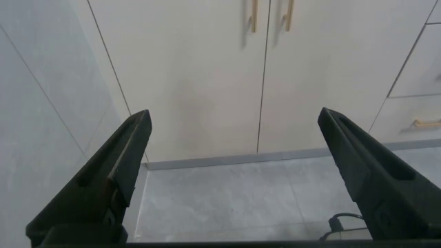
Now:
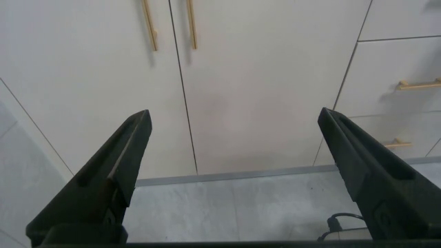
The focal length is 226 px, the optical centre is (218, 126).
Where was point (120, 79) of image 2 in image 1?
[216, 59]
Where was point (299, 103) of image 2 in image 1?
[363, 83]
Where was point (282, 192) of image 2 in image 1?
[331, 170]
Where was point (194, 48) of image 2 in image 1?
[287, 30]
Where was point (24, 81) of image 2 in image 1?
[133, 61]
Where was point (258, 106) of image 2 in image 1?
[328, 86]
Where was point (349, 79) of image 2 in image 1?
[410, 60]
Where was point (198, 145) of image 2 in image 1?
[266, 123]
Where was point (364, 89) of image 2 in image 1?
[421, 70]
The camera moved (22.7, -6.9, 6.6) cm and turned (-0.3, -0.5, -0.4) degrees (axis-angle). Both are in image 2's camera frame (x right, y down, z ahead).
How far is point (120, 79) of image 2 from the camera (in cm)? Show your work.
Match in image 1: (216, 59)
Lens distortion: small
With the camera's turn undone = (216, 59) rotated by (0.3, 0.5, 0.4) degrees = (218, 58)
Shift in x = 218 - 120 = 98 px
Pixels from centre = 218 - 218 = 0 px
Depth = (focal length · move right - pixels from centre · move ahead) / shift = (226 · 22.7 - 0 · 6.6) / 98 = (5130.2 - 0) / 98 = 5130.2 / 98 = 52.3 cm
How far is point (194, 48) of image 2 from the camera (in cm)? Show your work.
Match in image 1: (287, 30)
Lens distortion: small
With the camera's turn undone = (287, 30) rotated by (0.3, 0.5, 0.4) degrees = (290, 29)
Shift in x = 290 - 194 = 96 px
Pixels from centre = 290 - 218 = 72 px
Depth = (focal length · move right - pixels from centre · move ahead) / shift = (226 · 22.7 - 72 · 6.6) / 96 = (5130.2 - 475.2) / 96 = 4655 / 96 = 48.5 cm
